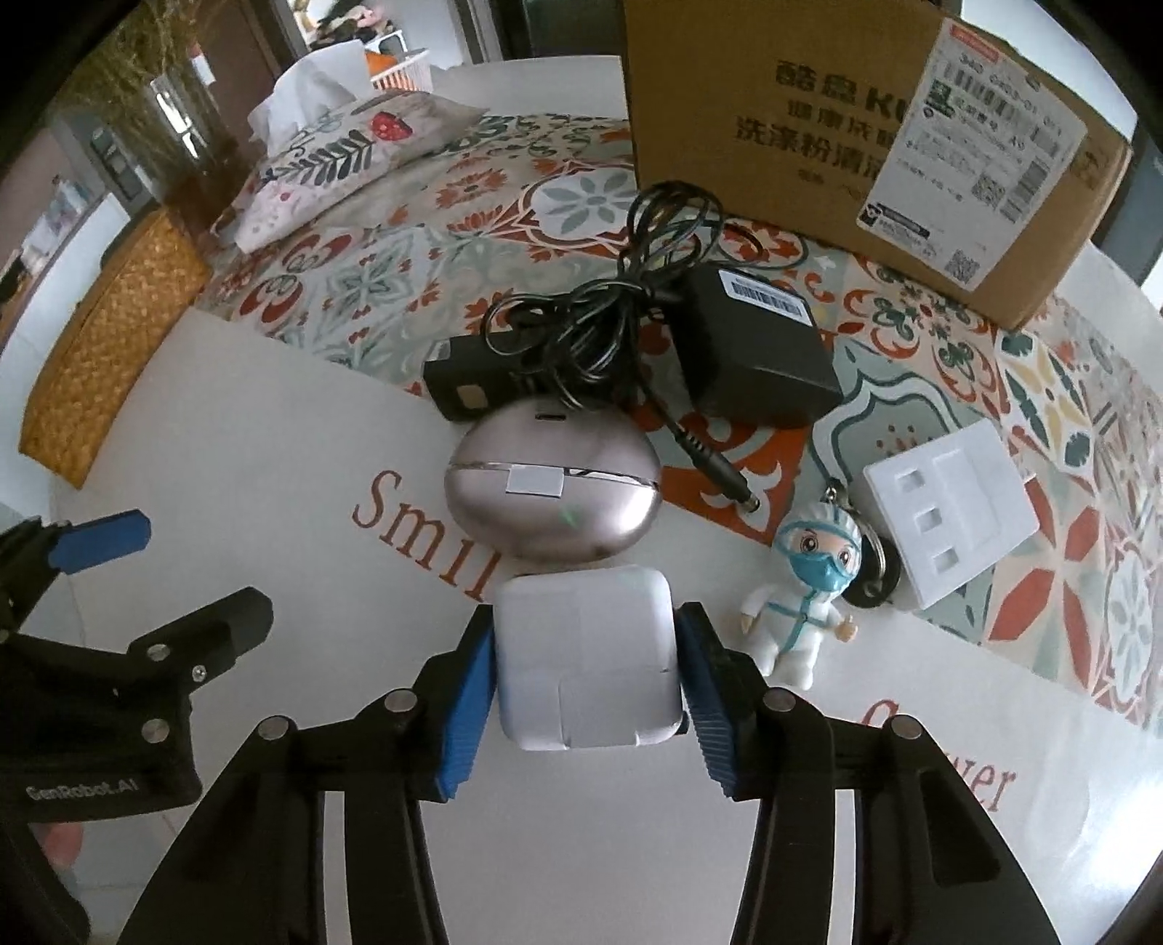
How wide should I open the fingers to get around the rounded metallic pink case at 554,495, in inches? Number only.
2.4

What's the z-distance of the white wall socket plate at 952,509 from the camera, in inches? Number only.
4.4

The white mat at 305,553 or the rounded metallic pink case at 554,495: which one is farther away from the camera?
white mat

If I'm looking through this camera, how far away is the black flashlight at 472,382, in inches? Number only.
5.6

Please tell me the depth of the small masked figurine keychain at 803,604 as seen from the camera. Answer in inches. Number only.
4.2

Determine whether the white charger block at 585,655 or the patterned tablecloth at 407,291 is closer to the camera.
white charger block

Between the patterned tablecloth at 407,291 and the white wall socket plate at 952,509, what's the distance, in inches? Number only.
10.0

